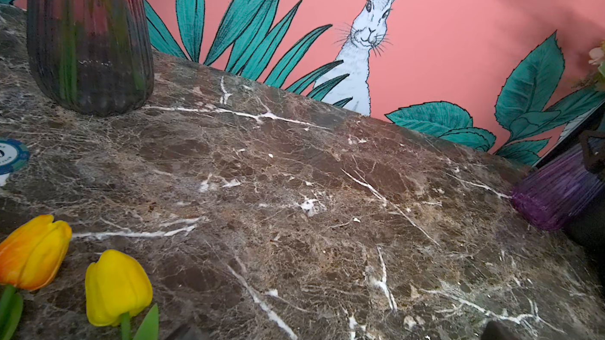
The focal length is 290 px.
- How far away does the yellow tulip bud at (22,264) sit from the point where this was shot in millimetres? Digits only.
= 174
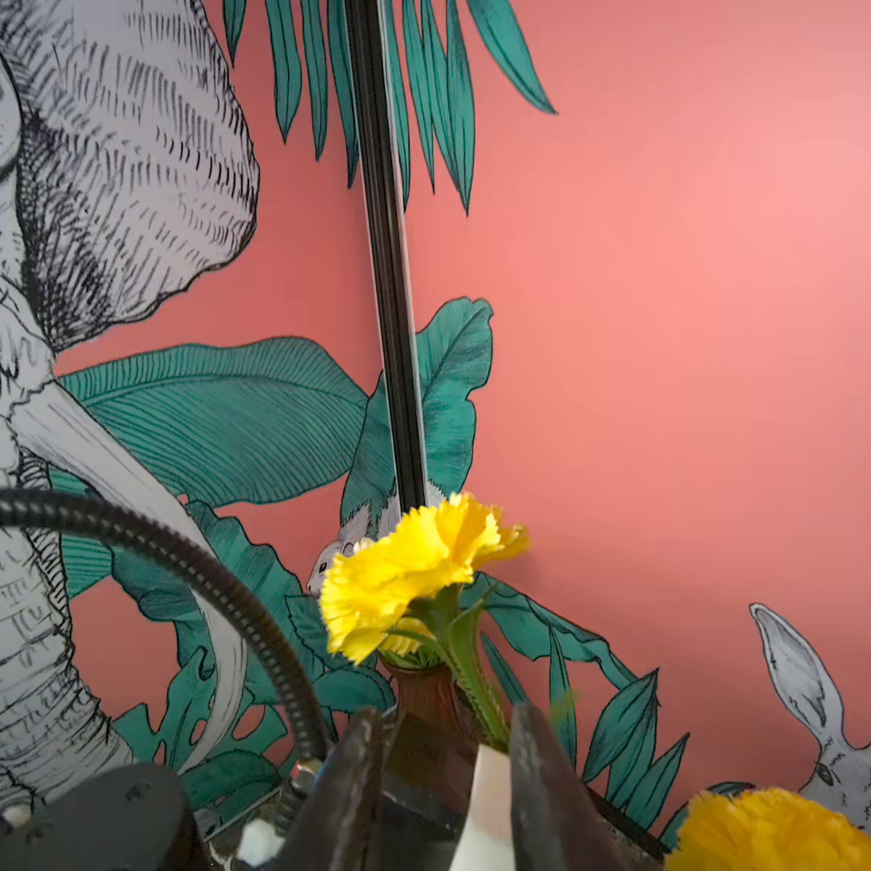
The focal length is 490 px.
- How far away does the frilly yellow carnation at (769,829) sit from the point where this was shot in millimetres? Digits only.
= 162
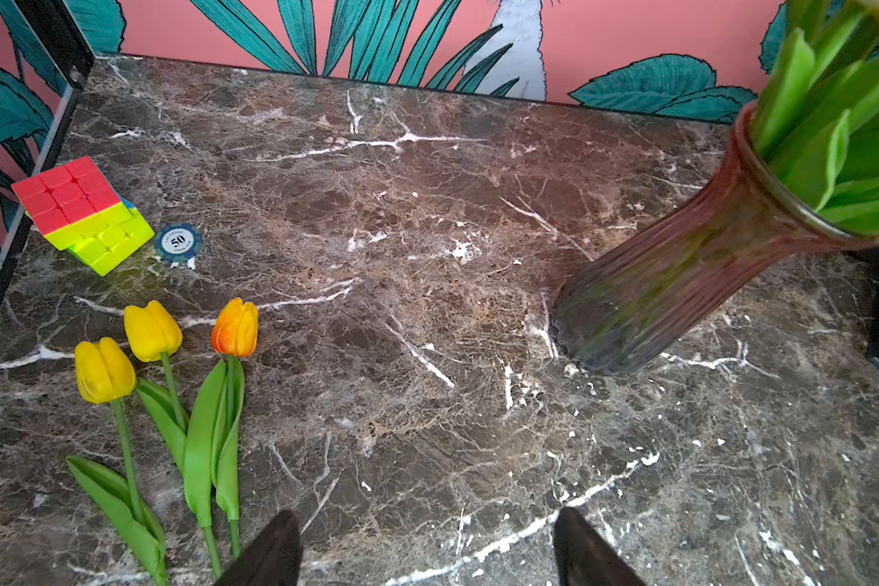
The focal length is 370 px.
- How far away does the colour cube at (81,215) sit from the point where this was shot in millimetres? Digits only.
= 280
